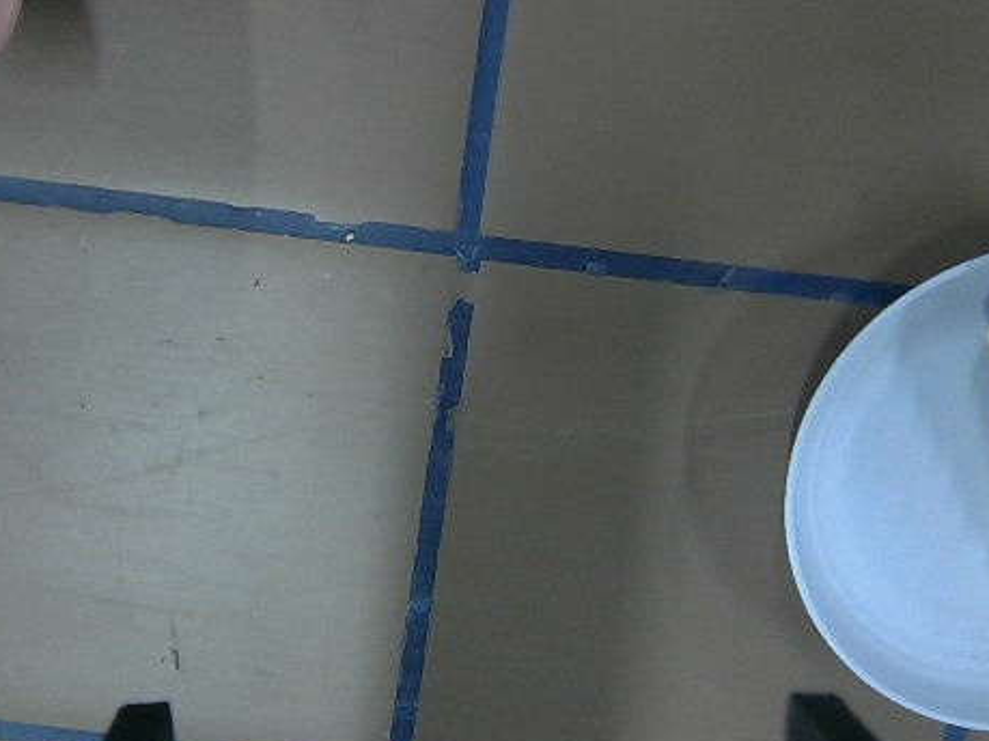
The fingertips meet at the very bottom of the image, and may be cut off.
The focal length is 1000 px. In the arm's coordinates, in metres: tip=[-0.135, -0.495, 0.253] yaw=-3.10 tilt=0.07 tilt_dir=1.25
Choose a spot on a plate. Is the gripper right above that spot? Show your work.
Plate: pixel (906, 530)
Where the gripper would land: (438, 396)
Gap right in the picture ≈ 0.196 m
Gap up in the picture ≈ -0.058 m
Picture right, in the arm's axes = (cos(yaw), sin(yaw)) = (cos(-3.10), sin(-3.10)) = (-0.999, -0.042)
Picture up, in the arm's axes = (-sin(yaw), cos(yaw)) = (0.042, -0.999)
Move = gap right × picture right + gap up × picture up = 0.196 × (-0.999, -0.042) + (-0.058) × (0.042, -0.999) = (-0.198, 0.050) m
New position = tip + move = (-0.135, -0.495) + (-0.198, 0.050) = (-0.333, -0.445) m
Distance to move = √((-0.198)² + 0.050²) = 0.204 m
Lined up (within 0.02 m)? 0.204 ≥ 0.02, so no
